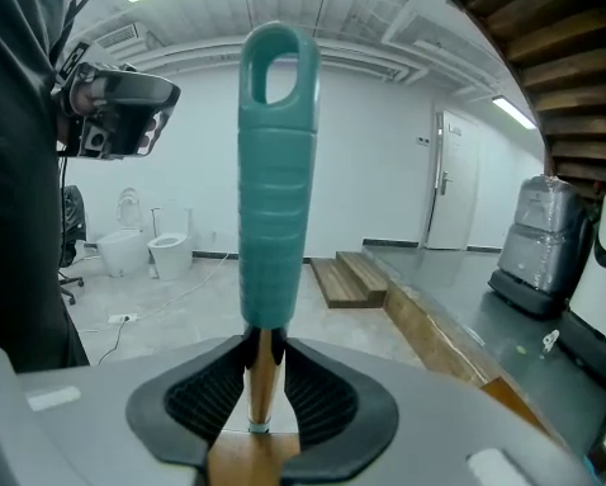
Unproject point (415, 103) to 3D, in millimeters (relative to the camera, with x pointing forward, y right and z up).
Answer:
(2067, 1543, 1787)

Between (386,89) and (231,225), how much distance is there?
2598 mm

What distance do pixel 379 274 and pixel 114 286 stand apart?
2.662 m

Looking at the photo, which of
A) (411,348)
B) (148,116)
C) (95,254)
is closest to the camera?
(148,116)

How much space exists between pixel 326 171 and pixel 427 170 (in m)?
1.445

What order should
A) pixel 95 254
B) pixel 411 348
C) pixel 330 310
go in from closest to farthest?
pixel 411 348
pixel 330 310
pixel 95 254

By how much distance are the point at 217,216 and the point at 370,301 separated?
1.896 metres

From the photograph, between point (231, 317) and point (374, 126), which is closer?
point (231, 317)

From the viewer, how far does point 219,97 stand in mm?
1744

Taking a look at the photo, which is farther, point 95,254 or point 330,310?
point 95,254

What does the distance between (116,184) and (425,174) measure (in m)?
4.202

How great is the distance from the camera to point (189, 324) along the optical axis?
1165mm

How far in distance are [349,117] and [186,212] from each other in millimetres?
2159

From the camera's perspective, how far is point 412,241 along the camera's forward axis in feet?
8.604

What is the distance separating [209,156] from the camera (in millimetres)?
1926

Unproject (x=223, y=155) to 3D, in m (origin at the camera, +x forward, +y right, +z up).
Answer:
(1.951, -0.884, 1.018)

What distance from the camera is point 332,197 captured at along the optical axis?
7.478 ft

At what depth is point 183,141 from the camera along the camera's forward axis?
71.45 inches

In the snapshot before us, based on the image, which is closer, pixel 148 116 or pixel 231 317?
pixel 148 116

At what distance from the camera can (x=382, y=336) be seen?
1.318 meters

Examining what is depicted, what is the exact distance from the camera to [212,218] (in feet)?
7.035

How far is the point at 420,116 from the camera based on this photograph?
212.7 cm

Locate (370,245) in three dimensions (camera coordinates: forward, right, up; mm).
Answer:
(2527, 898, -34)
